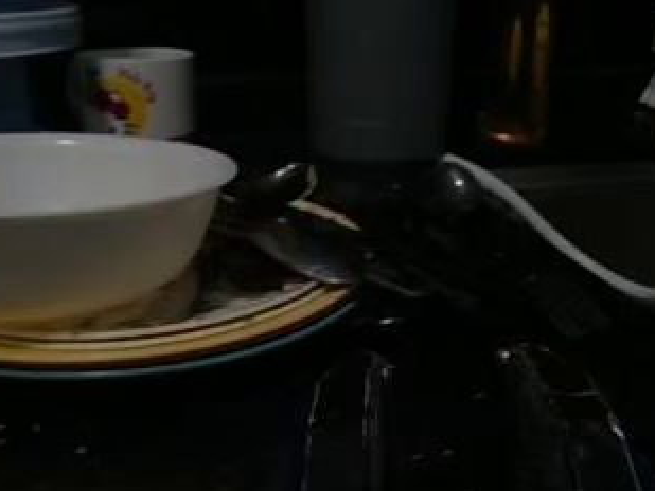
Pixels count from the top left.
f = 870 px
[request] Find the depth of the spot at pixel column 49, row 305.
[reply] It's 0.30 m away.
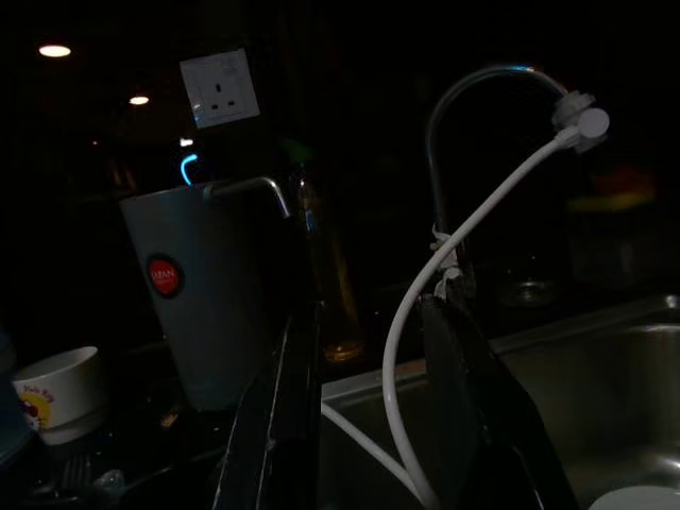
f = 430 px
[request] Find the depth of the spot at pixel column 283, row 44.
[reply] It's 0.54 m away.
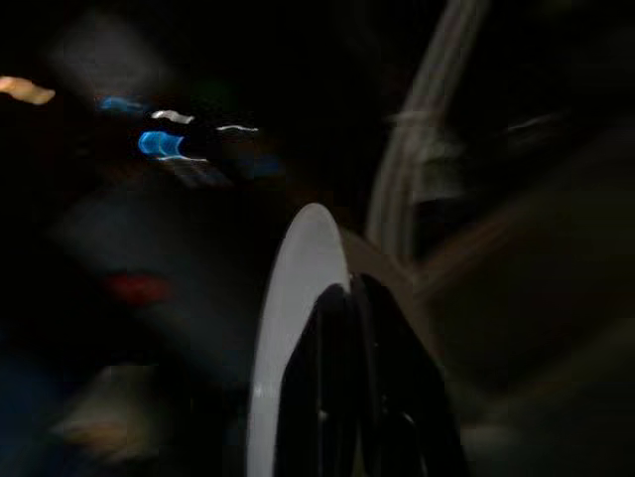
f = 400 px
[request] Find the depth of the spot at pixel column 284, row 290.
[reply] It's 0.22 m away.
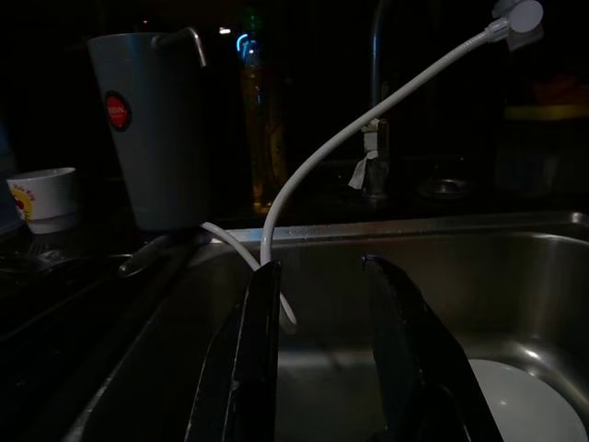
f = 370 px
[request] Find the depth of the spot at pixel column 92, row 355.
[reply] It's 0.28 m away.
